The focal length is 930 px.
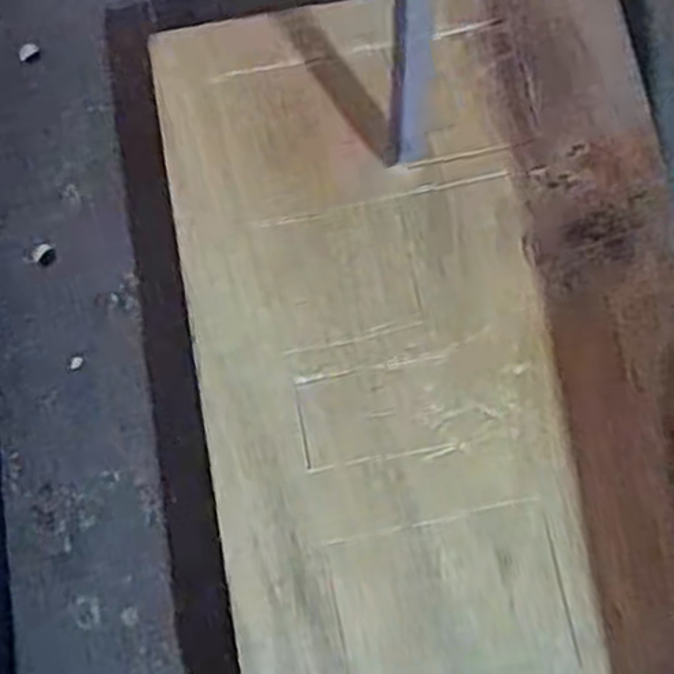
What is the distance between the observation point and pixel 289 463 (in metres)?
0.254

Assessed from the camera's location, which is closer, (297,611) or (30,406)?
(297,611)

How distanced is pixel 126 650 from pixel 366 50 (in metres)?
0.190

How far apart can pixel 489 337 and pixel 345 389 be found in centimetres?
4.3

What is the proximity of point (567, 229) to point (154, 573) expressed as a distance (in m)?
0.156

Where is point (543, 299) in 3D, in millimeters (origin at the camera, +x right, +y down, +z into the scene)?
(58, -11, 264)

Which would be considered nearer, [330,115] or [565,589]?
[565,589]

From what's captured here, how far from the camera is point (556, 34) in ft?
0.914

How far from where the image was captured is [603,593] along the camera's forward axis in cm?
24.8

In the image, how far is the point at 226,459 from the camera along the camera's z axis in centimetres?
25.3

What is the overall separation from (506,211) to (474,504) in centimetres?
8.3

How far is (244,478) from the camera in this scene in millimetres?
253

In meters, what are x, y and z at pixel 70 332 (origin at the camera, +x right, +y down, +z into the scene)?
(-0.082, -0.002, 0.285)

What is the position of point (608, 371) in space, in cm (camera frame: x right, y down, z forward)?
(7.4, 0.9, 25.9)

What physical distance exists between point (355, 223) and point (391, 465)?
0.069 metres

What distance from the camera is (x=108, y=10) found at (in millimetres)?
306

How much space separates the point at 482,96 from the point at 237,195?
0.079 m

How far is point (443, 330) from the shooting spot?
262mm

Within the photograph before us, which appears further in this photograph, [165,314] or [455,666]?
[165,314]

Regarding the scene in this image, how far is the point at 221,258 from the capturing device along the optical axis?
264mm

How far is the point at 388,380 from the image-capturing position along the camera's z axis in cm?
25.9
